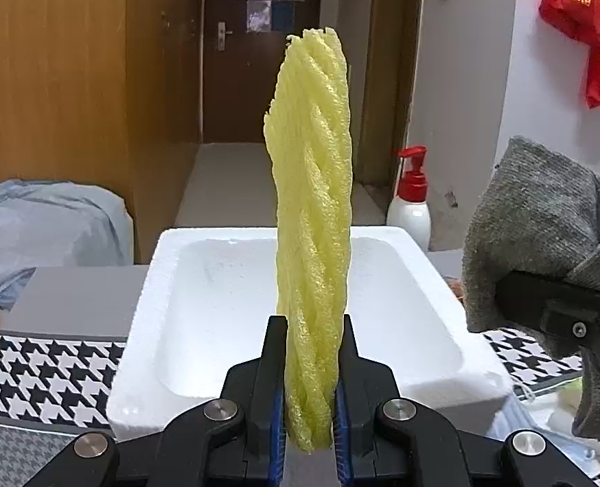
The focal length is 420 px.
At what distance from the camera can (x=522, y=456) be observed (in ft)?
0.209

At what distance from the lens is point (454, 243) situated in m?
1.706

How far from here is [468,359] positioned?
18.6 centimetres

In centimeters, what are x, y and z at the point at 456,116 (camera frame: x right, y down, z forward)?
(65.5, -52.5, 162.0)

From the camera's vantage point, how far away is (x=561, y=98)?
1284mm

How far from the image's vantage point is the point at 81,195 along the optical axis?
1.248 m

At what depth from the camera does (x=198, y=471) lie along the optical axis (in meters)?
0.064

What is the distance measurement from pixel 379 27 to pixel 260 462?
2887 mm

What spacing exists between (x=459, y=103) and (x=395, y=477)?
1.750m

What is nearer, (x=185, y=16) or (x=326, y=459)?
(x=326, y=459)

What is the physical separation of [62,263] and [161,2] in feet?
4.227

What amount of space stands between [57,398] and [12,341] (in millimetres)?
116

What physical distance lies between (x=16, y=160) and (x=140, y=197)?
50.4cm

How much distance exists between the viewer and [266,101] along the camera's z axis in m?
3.708

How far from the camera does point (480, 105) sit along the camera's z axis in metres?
1.427

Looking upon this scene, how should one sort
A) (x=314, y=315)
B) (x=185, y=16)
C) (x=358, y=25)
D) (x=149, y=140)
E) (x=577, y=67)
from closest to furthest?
1. (x=314, y=315)
2. (x=577, y=67)
3. (x=149, y=140)
4. (x=185, y=16)
5. (x=358, y=25)

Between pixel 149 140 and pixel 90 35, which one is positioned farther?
pixel 149 140

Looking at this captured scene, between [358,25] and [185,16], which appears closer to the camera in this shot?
[185,16]

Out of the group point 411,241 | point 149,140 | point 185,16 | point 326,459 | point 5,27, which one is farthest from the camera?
point 185,16

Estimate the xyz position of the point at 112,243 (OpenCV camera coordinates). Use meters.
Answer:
(-0.595, 0.007, 1.249)

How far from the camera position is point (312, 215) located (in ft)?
0.312

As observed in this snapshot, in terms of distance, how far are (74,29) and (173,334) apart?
130.0cm

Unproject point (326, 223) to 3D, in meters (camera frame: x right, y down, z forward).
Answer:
(0.006, -0.005, 0.095)
